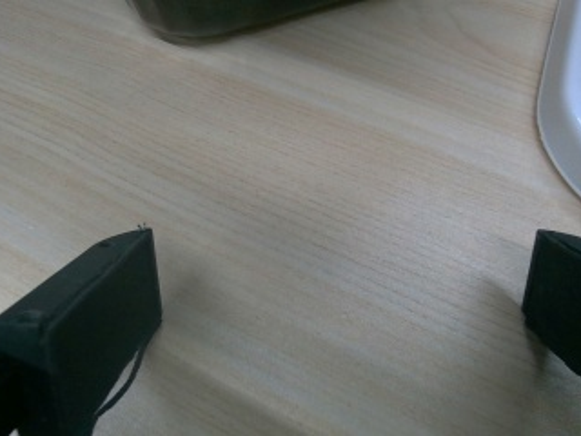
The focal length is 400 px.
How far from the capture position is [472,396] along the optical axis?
8.8 cm

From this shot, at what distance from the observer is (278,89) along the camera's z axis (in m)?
0.133

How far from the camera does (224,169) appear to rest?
0.389 feet

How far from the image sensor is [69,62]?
14.2cm

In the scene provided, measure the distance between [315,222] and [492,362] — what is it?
0.056m

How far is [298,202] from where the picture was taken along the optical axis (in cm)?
11.3

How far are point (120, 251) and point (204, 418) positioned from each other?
4.3cm

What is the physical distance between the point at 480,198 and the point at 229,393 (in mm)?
85

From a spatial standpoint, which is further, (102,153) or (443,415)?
(102,153)

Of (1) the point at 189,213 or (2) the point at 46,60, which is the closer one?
(1) the point at 189,213

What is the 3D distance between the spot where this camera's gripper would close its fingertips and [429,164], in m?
0.037

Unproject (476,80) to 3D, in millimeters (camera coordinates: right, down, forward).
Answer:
(64, -47, 132)

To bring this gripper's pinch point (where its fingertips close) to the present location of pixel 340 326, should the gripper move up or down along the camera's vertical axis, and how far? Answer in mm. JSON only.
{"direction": "down", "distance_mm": 20}

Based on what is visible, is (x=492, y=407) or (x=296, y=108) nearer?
(x=492, y=407)

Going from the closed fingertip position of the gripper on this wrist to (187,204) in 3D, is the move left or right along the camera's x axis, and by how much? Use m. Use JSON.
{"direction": "left", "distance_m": 0.042}

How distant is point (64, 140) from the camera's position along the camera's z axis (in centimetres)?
12.6

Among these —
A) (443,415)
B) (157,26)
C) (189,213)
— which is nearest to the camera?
(443,415)

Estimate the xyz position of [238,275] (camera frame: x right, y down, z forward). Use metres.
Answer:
(-0.013, 0.015, 0.103)

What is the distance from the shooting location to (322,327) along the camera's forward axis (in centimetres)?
9.6

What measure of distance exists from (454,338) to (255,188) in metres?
0.066

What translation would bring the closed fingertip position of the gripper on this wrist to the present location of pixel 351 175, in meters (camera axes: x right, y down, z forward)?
(0.005, -0.019, 0.004)

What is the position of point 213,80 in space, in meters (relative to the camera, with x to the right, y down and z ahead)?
(-0.026, -0.047, 0.136)

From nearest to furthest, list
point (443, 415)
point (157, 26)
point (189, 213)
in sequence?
point (443, 415)
point (189, 213)
point (157, 26)

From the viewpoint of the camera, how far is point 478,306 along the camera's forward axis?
0.097 meters

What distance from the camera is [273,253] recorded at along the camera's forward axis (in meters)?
0.106

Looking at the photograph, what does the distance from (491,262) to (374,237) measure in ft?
0.103
